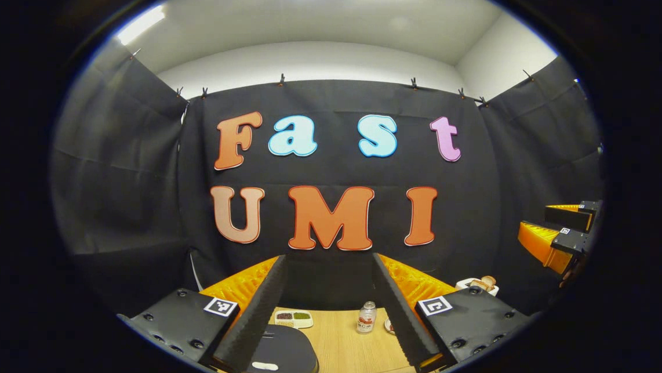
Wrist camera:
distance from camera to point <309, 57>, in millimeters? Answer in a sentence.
Its depth is about 1445 mm.
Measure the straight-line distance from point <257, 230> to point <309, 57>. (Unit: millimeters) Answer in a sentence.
That's roughly 1852 mm.
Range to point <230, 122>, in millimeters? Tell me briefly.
Roughly 861 mm.
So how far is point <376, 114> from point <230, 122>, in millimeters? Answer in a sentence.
My estimate is 782 mm.
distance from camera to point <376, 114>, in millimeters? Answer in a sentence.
It's about 810 mm away.
